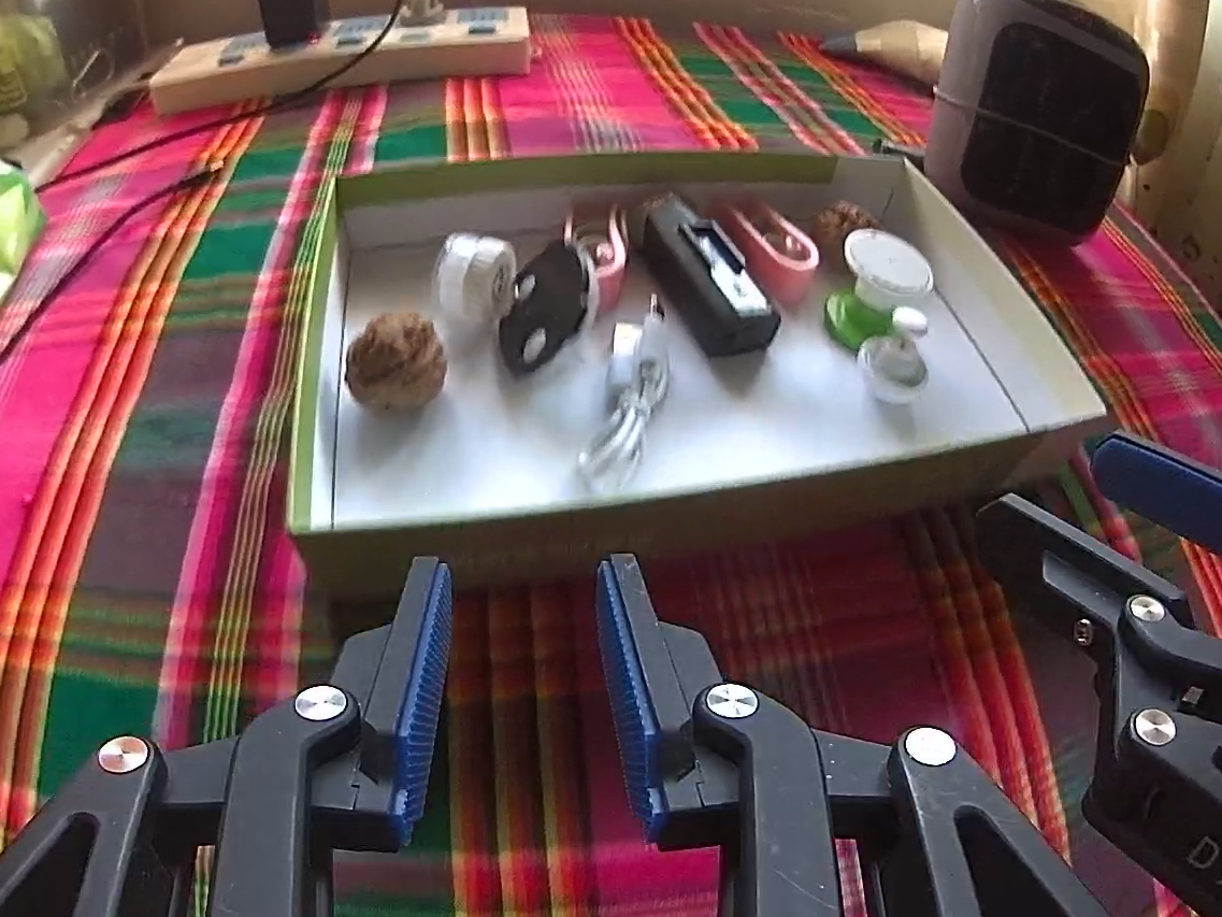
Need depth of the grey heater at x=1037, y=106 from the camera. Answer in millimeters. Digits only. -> 217
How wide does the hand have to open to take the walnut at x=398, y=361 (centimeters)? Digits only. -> 2.9
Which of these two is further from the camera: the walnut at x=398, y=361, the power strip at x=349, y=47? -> power strip
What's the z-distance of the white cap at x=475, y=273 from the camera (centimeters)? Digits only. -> 20.0
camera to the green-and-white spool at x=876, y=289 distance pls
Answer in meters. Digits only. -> 0.194
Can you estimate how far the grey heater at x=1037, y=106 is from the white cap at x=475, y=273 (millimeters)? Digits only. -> 277
